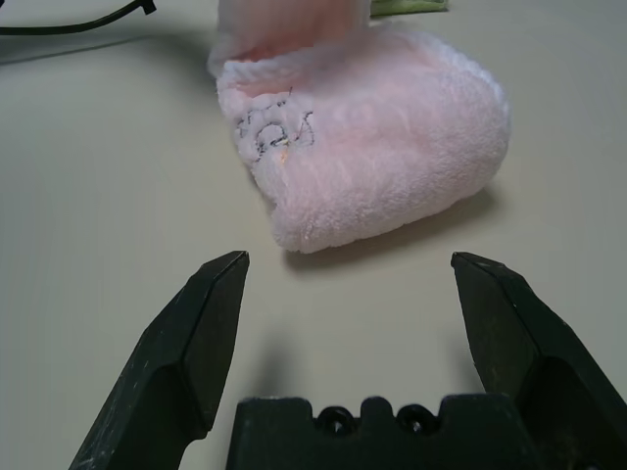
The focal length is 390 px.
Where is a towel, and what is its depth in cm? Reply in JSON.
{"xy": [381, 147], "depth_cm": 18.4}
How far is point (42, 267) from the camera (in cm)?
16.3
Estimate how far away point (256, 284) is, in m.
0.168
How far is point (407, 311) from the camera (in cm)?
16.6
